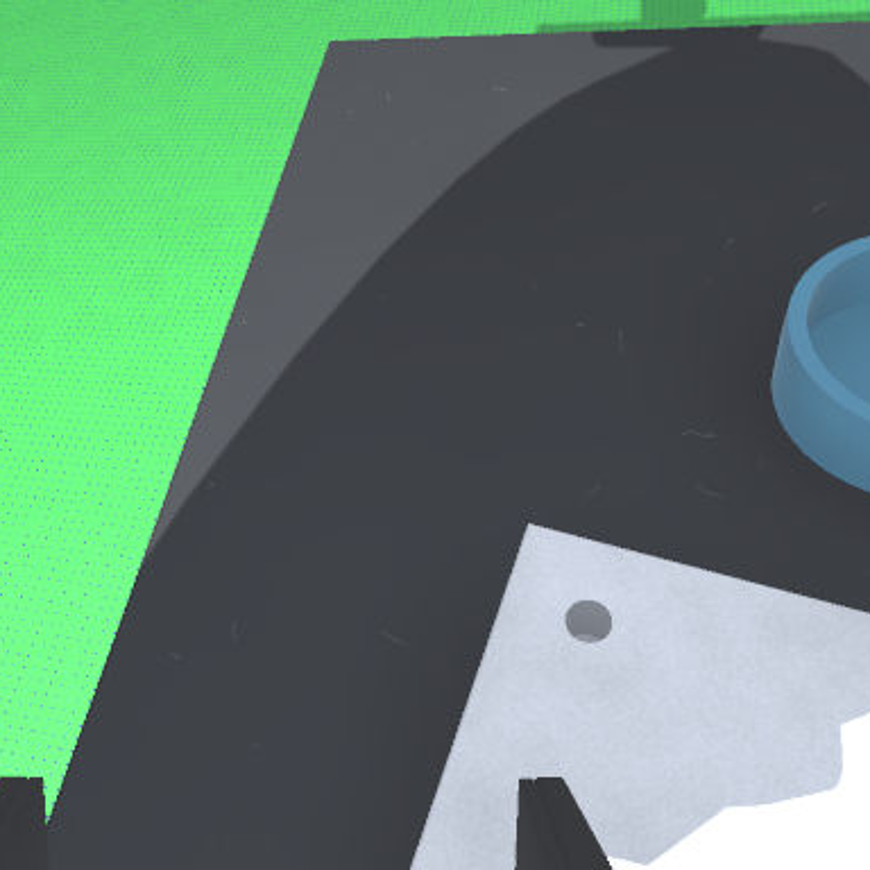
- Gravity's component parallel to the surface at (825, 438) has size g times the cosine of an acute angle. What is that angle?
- 3 degrees
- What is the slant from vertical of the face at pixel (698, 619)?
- 90 degrees
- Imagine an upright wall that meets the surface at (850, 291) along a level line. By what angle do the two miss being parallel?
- 2 degrees
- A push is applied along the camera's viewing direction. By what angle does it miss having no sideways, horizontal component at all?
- 35 degrees
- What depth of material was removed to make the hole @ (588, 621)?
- 1.7 cm
